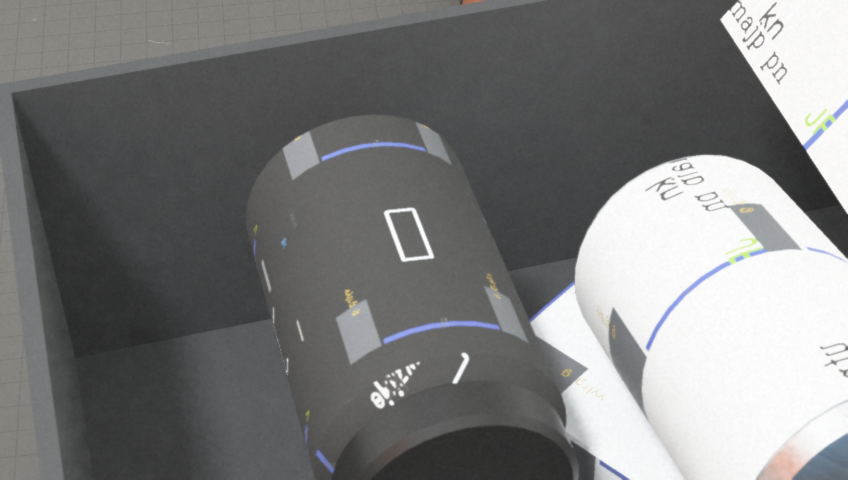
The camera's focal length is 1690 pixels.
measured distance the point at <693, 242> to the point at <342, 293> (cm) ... 9.1
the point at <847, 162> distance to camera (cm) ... 45.8
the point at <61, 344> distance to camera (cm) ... 50.8
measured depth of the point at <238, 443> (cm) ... 55.4
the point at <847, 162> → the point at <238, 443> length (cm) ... 21.9
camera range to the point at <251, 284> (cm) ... 58.1
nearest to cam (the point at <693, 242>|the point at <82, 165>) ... point at <693, 242>
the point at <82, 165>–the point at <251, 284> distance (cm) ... 8.1
